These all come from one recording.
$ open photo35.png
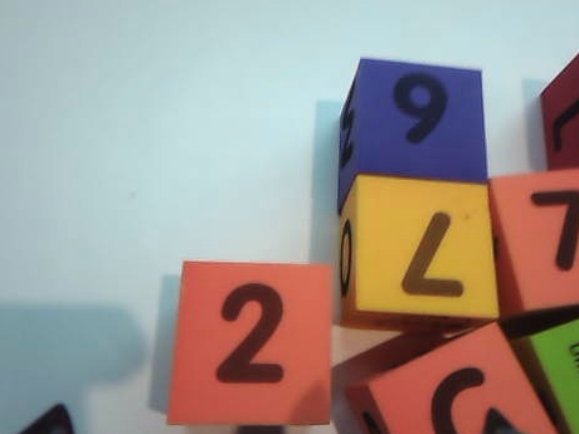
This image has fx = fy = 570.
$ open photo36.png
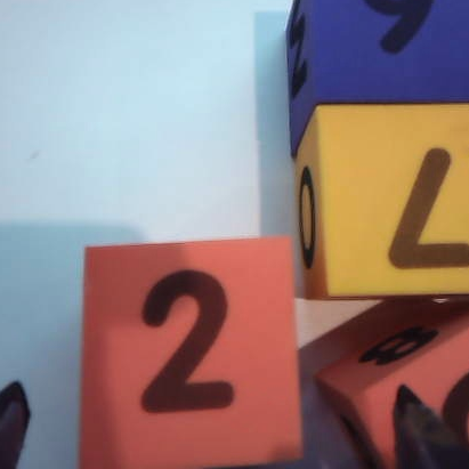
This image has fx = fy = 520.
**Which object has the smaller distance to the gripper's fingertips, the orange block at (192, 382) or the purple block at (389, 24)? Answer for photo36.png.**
orange block

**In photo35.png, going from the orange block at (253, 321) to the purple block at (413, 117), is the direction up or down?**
up

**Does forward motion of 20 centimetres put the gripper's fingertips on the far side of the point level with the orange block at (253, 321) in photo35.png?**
Yes

